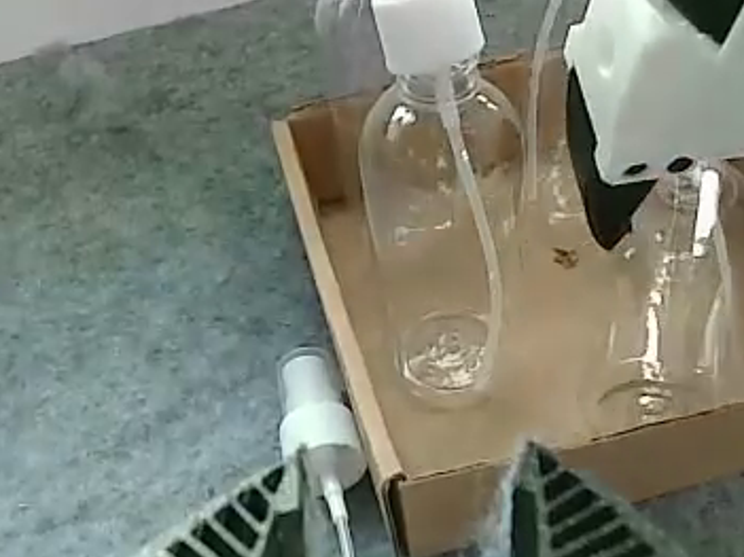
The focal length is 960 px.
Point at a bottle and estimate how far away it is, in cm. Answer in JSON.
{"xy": [439, 149], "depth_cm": 22.4}
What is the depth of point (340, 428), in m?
0.255
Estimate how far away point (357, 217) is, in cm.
33.8
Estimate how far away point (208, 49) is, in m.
0.421
